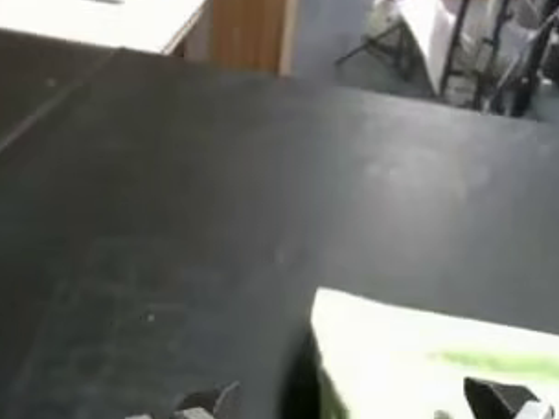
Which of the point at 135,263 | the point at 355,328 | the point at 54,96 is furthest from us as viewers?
the point at 54,96

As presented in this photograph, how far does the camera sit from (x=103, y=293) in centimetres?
29.7

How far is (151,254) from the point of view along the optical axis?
1.081 ft

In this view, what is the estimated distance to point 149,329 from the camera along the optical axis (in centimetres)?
27.9

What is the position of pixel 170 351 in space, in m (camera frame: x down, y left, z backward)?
(0.063, 0.048, -0.268)

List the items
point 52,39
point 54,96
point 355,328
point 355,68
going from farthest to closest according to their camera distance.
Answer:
1. point 355,68
2. point 52,39
3. point 54,96
4. point 355,328

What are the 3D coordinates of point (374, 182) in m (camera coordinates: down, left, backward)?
(-0.019, -0.069, -0.439)

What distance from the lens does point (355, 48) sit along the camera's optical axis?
11.552 feet

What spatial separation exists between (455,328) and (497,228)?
151mm

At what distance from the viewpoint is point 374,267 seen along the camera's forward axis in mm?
347

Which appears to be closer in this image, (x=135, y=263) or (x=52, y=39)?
(x=135, y=263)

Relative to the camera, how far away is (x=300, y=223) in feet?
1.240

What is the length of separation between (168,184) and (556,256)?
25.9cm

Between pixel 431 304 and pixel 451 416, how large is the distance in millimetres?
85

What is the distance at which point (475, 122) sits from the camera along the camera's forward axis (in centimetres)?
57.4

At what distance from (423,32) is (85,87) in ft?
9.393

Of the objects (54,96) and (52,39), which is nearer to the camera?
(54,96)

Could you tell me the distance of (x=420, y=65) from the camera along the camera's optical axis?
3.472 metres

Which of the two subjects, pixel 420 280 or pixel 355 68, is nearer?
pixel 420 280

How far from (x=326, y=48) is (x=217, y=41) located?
8.408ft

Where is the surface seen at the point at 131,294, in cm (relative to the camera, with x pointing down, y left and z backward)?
(4.2, 7.1, -29.8)

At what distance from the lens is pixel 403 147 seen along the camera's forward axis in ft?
1.636

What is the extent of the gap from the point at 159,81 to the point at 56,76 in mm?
82
